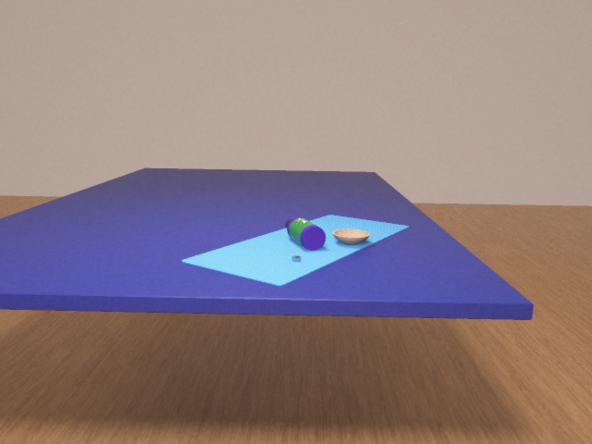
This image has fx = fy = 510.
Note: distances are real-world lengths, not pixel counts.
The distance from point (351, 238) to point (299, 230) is 11.2 cm.
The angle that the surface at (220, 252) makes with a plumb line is 89 deg.
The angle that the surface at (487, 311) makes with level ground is 90 deg.
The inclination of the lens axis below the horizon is 12 deg.
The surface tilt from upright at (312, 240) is 0 deg.
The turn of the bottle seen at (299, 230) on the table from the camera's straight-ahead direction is 20 deg.
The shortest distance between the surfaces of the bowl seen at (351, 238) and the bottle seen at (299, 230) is 3.3 cm.
